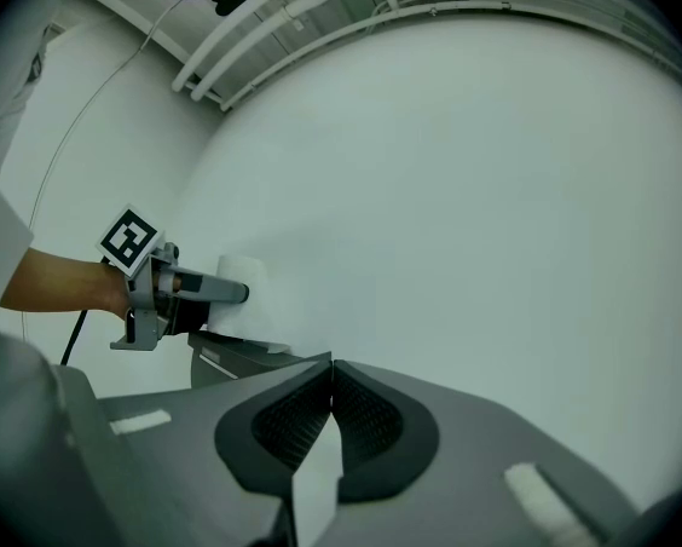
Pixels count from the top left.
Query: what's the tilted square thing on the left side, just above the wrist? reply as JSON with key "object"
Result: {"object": "black-and-white fiducial marker"}
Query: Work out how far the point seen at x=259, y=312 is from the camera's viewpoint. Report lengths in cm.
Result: 21.8 cm
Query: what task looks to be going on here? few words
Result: Unclear, maybe handling a white item with grippers
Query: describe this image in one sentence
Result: A fisheye view past a gripper's dark jaws shows a mostly blank white surface, with a person's arm on the left wearing a grey device that carries a black-and-white square marker, next to a white item.
